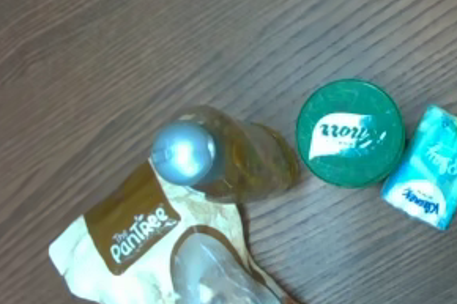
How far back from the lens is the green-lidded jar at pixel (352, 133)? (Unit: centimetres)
~30 centimetres.
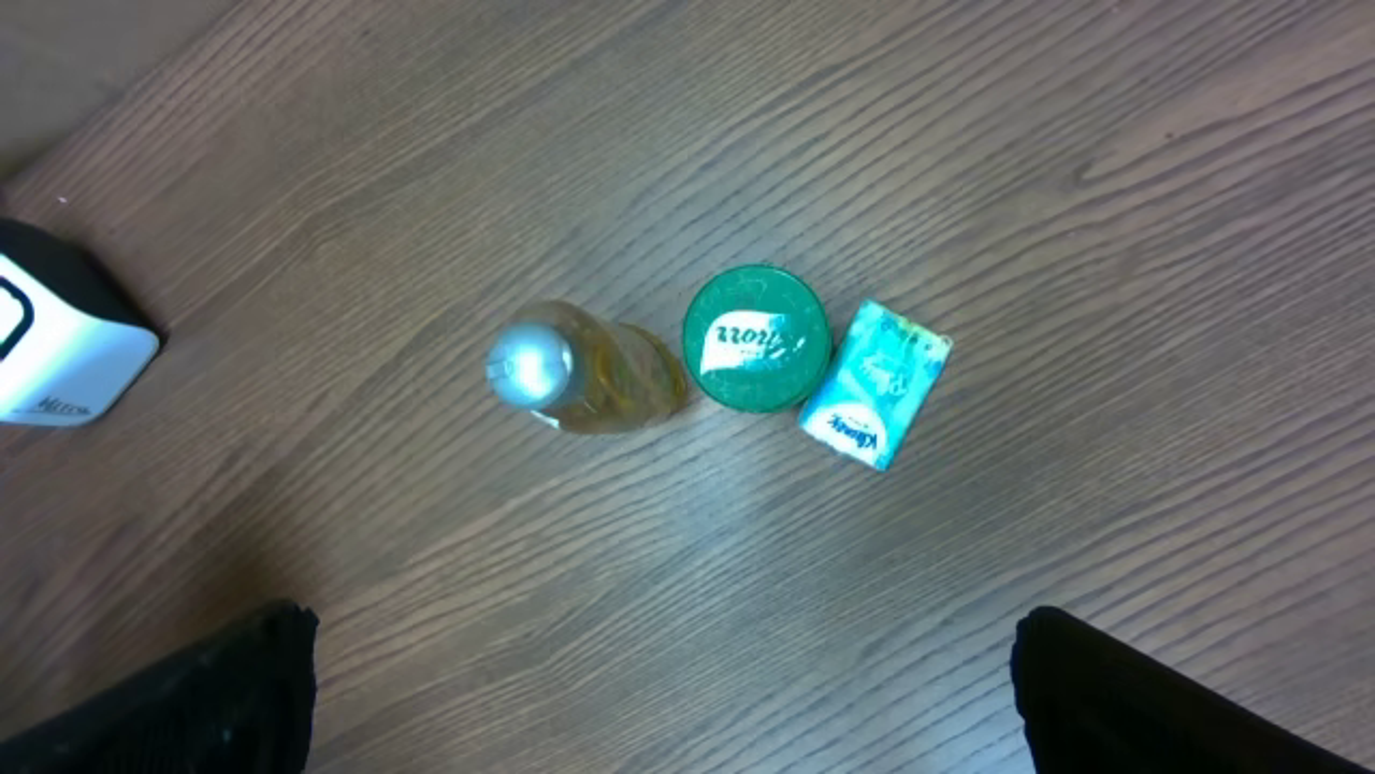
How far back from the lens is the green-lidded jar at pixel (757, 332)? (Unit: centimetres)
~30 centimetres.
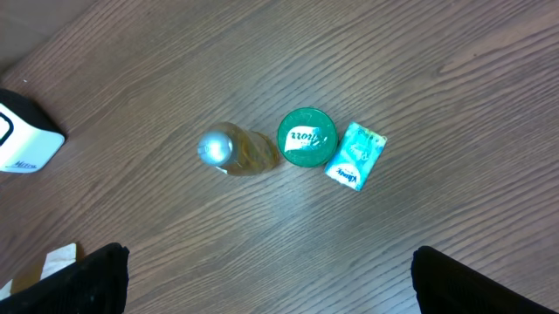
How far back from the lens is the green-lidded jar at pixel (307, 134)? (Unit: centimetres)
~30 centimetres.
